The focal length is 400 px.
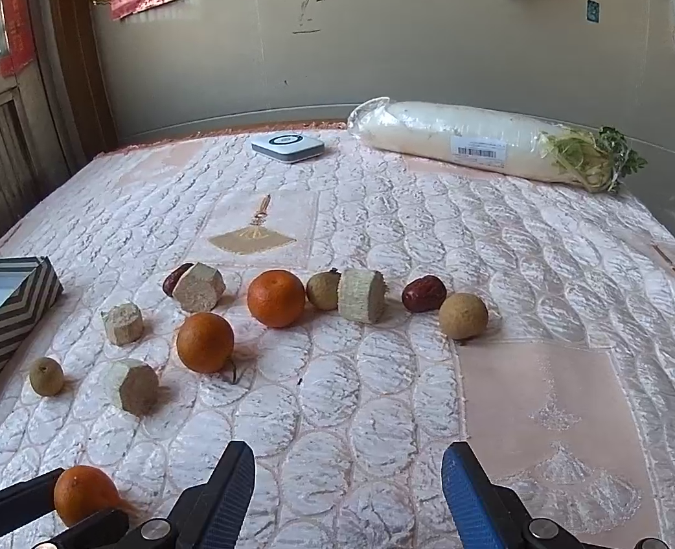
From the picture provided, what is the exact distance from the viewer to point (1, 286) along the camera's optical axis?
11.84 inches

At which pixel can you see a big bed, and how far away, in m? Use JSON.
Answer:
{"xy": [532, 304], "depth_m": 0.238}

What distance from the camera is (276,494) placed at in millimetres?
148

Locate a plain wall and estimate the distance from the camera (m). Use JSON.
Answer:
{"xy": [403, 19], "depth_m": 0.643}

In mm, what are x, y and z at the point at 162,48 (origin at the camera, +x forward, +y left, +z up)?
(691, 359, 497)

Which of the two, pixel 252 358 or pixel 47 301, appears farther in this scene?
pixel 47 301

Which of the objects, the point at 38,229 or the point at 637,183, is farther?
the point at 637,183

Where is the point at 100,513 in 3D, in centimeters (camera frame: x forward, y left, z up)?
(11.7, 9.7, -9.0)

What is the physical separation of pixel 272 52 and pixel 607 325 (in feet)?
2.43

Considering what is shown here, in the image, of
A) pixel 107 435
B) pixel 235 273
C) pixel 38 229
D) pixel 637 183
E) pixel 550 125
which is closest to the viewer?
pixel 107 435

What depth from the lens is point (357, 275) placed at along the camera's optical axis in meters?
0.23

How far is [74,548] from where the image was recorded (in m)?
0.09

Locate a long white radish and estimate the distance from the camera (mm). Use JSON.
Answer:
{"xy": [487, 142], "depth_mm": 388}

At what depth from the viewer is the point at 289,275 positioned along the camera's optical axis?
0.23 metres

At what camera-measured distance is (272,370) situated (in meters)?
0.21

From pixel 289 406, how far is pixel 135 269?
0.19m

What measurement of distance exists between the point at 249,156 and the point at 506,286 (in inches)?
14.46

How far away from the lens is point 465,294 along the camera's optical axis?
215mm

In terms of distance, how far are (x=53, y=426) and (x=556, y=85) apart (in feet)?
3.02

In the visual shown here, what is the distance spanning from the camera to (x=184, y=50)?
0.70 metres

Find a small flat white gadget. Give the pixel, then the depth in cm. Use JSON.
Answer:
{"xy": [287, 146], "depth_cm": 46.5}
